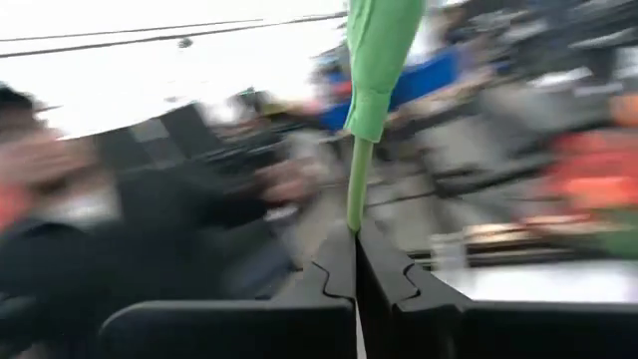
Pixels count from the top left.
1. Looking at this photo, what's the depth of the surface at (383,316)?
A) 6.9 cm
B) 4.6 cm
A) 6.9 cm
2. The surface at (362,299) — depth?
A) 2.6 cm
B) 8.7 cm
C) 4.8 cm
B) 8.7 cm
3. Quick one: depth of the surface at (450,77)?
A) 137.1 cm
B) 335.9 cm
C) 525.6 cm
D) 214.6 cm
D) 214.6 cm
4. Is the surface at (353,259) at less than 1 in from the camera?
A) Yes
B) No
B) No
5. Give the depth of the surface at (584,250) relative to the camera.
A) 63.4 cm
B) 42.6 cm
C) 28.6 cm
A) 63.4 cm
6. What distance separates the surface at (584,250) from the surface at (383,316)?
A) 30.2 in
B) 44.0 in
A) 30.2 in
